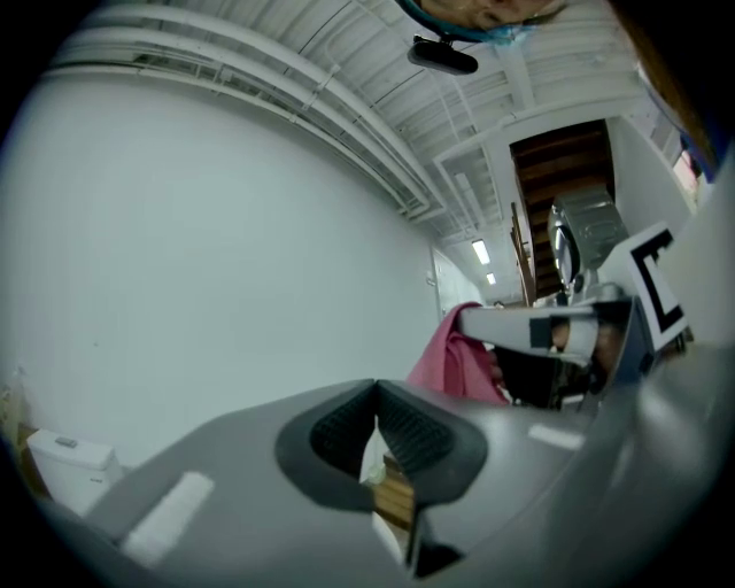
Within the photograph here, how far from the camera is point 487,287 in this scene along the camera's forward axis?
13.802 feet

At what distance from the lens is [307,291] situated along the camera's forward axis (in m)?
0.916

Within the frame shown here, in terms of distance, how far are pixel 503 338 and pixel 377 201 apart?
1833 mm

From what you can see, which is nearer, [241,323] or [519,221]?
[241,323]

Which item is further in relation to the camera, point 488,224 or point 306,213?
point 488,224

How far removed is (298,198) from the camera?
0.963 meters

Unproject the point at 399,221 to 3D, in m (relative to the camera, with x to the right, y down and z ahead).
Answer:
(0.317, -0.849, 1.927)

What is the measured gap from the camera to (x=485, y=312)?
12.3 cm

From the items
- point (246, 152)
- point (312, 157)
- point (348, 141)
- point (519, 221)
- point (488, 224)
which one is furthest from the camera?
point (488, 224)

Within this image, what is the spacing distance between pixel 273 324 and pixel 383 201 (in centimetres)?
163.2

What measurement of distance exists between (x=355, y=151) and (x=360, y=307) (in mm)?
1473

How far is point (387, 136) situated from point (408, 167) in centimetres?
42.1

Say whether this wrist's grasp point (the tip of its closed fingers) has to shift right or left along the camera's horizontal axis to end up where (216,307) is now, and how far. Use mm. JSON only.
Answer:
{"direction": "left", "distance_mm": 643}

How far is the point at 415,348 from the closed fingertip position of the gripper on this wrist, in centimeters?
167.9

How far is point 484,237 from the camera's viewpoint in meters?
2.839

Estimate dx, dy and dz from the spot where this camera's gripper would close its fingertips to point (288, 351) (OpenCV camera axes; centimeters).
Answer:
(-41.0, 23.0, 66.0)

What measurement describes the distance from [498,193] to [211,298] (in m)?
2.938

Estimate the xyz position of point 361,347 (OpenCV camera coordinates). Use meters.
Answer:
(-0.072, 0.363, 1.133)

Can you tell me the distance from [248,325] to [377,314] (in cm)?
88.0

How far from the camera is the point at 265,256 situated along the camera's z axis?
77.0cm

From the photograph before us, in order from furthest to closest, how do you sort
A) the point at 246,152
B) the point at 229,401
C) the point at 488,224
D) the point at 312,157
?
the point at 488,224 → the point at 312,157 → the point at 246,152 → the point at 229,401

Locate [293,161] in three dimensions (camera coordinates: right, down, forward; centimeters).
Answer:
(-54.2, -91.6, 96.8)

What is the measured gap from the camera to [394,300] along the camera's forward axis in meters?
1.529

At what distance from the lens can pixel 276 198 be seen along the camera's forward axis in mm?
851

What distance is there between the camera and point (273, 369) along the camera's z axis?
0.696 metres

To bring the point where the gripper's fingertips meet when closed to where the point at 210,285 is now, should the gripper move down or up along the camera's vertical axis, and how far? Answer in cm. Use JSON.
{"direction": "up", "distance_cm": 8.7}

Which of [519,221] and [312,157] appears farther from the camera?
[519,221]
